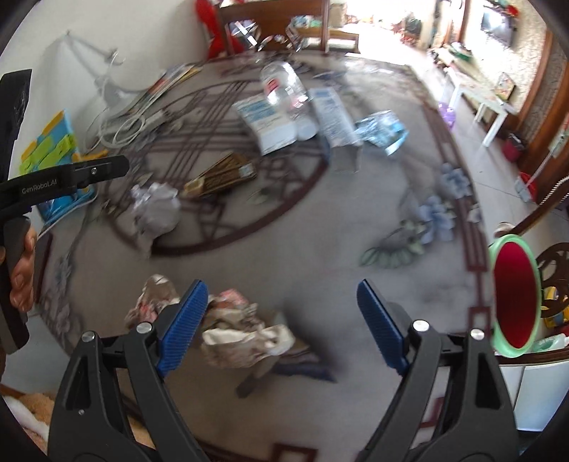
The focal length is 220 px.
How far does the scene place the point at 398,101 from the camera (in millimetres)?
335

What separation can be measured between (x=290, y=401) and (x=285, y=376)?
0.027m

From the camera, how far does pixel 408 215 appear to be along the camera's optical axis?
0.225 meters

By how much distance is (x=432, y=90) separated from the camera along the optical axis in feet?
5.452

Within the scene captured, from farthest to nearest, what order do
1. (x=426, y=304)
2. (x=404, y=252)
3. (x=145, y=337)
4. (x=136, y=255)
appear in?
1. (x=136, y=255)
2. (x=404, y=252)
3. (x=426, y=304)
4. (x=145, y=337)

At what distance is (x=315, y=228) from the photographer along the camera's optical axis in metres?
0.229

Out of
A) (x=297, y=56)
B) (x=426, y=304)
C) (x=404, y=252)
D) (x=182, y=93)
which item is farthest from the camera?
(x=297, y=56)

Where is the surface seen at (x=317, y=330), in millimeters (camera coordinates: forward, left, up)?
(183, -30, -90)

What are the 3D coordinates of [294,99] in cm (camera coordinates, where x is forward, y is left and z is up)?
(27.5, -1.5, 18.8)

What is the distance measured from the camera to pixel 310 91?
27.8 cm

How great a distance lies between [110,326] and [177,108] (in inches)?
17.19

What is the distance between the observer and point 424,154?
26.7 centimetres

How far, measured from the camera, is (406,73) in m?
0.406

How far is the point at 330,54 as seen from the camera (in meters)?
0.472

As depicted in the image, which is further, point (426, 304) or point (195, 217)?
point (195, 217)

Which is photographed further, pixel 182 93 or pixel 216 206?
pixel 182 93

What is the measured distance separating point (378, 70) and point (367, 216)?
0.457 m

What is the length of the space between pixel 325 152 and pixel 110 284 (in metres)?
0.334

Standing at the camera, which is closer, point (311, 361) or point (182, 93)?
point (311, 361)

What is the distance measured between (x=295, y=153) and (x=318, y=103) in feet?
0.260

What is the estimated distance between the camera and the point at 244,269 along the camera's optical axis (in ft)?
0.706

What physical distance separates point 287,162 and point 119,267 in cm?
26.3

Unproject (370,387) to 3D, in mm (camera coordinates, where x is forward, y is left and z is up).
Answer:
(151, -78, -143)
